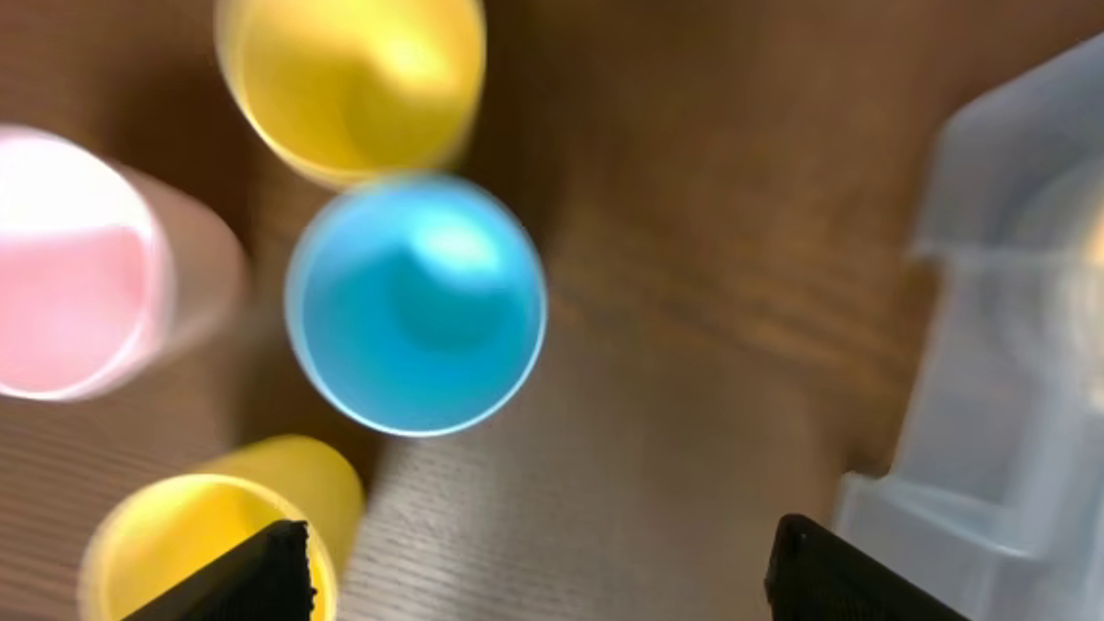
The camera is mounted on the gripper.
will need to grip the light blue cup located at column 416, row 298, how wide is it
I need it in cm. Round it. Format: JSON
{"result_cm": 8}

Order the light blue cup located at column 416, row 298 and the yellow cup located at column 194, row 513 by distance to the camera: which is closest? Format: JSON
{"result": "yellow cup"}

